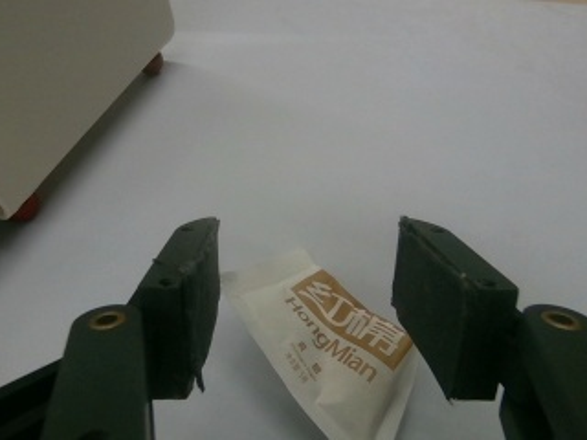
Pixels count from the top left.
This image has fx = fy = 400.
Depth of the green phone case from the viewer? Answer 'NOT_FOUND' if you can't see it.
NOT_FOUND
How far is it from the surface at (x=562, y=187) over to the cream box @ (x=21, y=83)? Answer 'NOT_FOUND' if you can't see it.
228 mm
